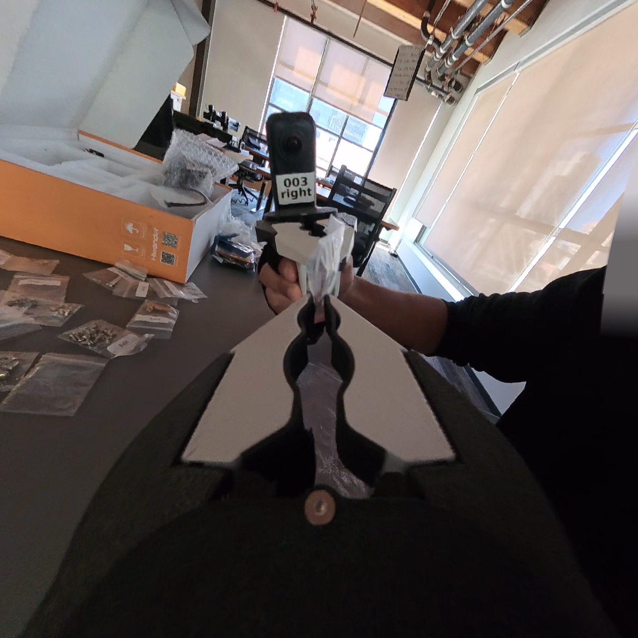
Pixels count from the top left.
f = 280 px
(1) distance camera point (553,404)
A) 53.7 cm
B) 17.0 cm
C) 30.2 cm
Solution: C
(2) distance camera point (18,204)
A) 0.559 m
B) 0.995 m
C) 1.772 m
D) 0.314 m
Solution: D
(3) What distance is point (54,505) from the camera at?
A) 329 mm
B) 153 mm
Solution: B
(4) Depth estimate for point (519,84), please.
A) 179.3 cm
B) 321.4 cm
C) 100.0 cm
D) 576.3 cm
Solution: B
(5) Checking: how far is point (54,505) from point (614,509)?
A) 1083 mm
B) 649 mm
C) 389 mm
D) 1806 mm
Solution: C
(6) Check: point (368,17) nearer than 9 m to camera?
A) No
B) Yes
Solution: B
